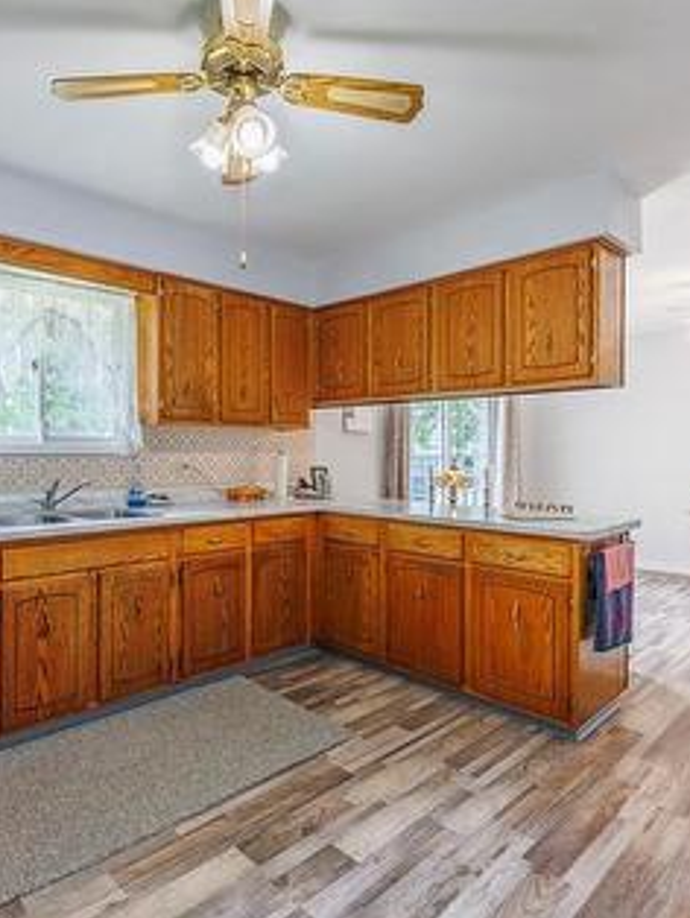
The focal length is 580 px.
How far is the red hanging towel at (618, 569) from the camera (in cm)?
248.8
